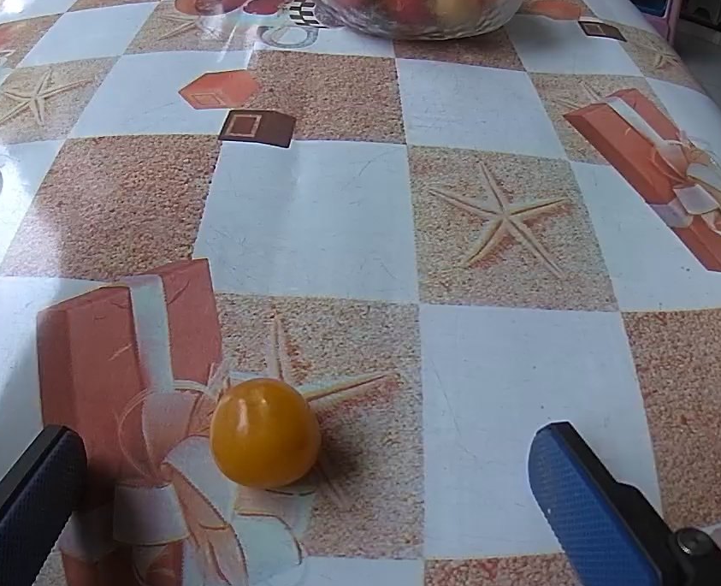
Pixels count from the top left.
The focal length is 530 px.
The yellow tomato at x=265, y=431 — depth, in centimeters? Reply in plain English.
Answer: In camera coordinates, the yellow tomato at x=265, y=431 has a depth of 9.8 cm.
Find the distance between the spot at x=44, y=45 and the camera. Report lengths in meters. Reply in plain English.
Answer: The distance from the camera to the spot at x=44, y=45 is 0.222 m.
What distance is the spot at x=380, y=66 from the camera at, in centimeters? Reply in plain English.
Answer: In this image, the depth of the spot at x=380, y=66 is roughly 21.5 cm.
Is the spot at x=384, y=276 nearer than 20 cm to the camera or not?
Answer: Yes
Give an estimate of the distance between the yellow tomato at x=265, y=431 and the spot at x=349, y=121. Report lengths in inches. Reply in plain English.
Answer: From the yellow tomato at x=265, y=431 to the spot at x=349, y=121 it is 5.0 in.
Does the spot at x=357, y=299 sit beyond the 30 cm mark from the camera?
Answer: No
